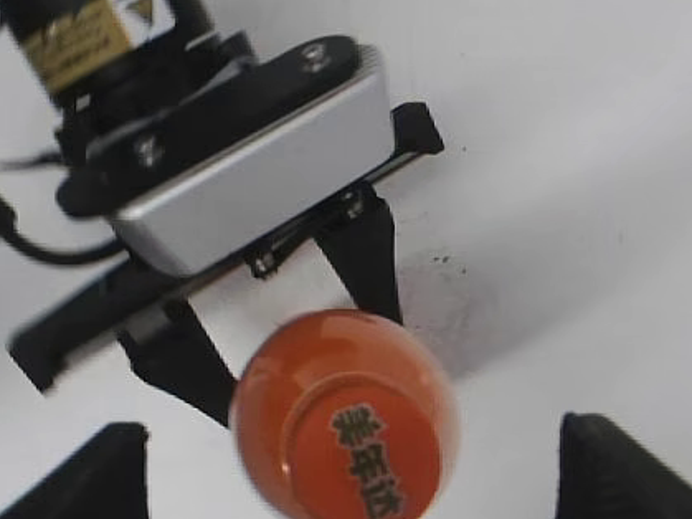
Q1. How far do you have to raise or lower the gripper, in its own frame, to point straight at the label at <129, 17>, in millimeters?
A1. up 53 mm

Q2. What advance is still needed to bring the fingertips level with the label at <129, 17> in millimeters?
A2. 158 mm

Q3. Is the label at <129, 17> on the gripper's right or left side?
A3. left

